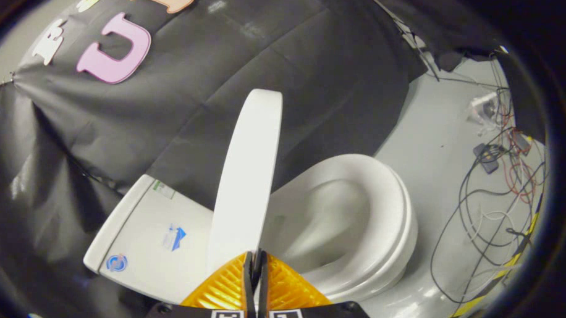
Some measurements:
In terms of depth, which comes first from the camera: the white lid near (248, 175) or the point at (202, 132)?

the white lid near (248, 175)

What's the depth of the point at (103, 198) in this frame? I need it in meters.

roughly 0.498m

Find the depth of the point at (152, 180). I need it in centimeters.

roughly 45.8cm

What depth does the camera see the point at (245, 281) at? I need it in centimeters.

roughly 9.0cm

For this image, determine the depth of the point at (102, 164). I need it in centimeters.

roughly 55.2cm

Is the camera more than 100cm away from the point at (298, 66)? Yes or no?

no

